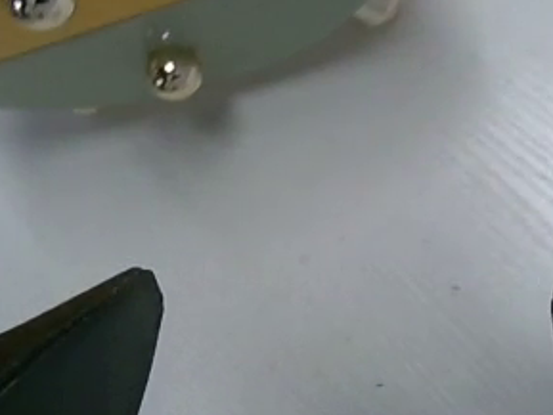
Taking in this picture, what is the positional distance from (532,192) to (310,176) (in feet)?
0.331

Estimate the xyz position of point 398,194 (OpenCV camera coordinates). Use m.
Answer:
(0.054, -0.006, 0.325)

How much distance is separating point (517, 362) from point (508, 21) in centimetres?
14.6

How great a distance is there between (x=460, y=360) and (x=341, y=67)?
0.143 meters

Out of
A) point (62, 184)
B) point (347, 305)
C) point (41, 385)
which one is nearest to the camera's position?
point (41, 385)

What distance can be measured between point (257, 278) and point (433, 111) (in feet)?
0.360

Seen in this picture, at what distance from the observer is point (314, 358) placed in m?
0.330

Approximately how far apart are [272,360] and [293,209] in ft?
0.225

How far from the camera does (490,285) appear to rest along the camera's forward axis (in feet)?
0.990

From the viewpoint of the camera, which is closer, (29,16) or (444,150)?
(29,16)

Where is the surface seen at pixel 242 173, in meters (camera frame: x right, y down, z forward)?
(-0.015, -0.016, 0.361)

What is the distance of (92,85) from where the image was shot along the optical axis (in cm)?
32.9

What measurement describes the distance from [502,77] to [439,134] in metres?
0.037

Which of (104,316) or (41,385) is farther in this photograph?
(104,316)

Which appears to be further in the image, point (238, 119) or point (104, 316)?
point (238, 119)

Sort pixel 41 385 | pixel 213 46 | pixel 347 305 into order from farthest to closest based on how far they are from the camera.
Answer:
pixel 347 305 > pixel 213 46 > pixel 41 385

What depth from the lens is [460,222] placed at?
311 mm

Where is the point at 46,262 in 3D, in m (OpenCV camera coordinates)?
(-0.115, 0.028, 0.402)

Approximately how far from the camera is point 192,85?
310 millimetres

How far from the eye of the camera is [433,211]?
1.041ft

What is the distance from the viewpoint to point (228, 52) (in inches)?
12.28

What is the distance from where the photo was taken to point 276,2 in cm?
27.6

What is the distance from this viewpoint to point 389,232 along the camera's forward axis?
0.325m
